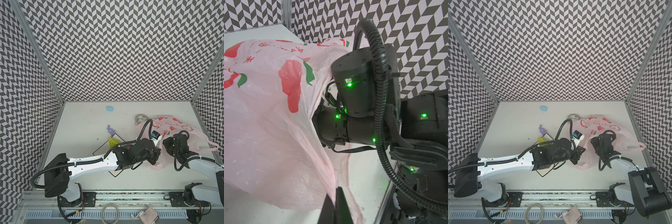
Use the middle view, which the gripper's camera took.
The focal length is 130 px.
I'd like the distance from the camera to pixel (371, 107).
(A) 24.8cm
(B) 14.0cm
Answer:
B
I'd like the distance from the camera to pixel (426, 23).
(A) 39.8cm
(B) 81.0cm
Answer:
A
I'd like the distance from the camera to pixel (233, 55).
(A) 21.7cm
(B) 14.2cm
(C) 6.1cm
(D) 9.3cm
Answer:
A
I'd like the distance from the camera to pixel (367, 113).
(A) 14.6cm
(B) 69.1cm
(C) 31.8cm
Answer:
A
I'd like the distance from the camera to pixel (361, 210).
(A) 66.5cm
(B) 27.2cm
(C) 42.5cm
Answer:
B
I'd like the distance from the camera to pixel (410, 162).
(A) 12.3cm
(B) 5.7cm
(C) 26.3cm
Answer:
A
